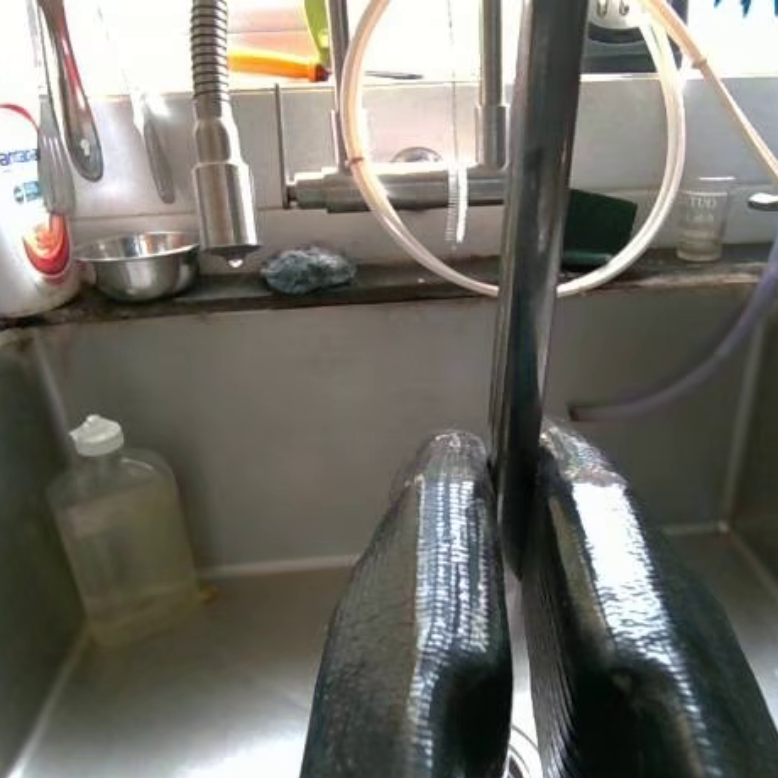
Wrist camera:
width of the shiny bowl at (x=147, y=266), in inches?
2.8 inches

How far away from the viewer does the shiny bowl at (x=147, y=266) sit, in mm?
452 millimeters

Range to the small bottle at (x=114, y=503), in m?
0.449 meters

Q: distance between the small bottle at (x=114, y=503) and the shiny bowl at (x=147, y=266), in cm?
16.1 centimeters

